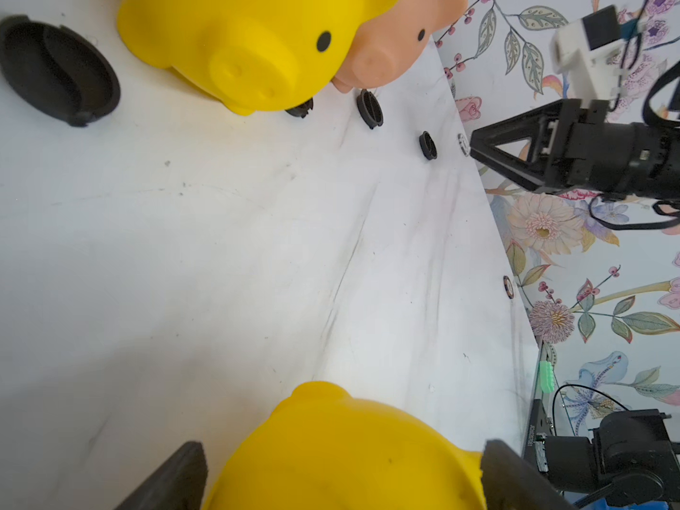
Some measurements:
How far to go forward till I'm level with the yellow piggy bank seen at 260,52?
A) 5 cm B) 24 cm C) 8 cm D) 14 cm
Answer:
C
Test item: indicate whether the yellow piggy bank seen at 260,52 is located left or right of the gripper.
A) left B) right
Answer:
A
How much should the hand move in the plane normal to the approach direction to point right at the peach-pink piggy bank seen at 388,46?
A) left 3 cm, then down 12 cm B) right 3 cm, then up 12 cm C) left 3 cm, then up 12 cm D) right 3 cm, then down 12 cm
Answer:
B
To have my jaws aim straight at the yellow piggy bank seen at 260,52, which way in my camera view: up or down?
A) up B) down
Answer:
A
